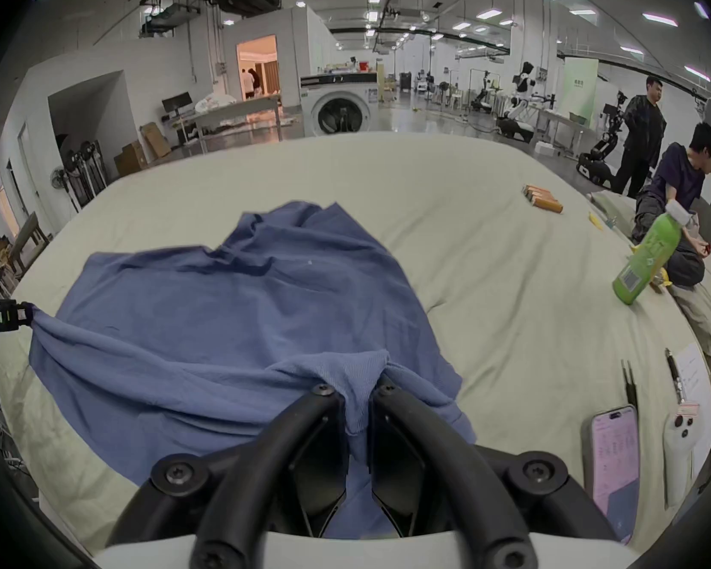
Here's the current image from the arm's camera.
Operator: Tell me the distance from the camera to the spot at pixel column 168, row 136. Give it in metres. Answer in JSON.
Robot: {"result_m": 3.860}
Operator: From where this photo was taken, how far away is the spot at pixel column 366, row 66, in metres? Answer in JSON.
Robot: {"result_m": 1.370}
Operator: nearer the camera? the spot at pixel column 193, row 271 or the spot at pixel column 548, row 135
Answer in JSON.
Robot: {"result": "spot at pixel column 193, row 271"}
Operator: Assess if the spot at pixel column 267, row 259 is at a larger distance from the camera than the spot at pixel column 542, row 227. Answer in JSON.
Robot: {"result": false}
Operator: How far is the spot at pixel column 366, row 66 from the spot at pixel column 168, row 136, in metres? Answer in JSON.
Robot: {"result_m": 5.426}
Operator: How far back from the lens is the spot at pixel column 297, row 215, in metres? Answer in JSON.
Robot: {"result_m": 0.317}
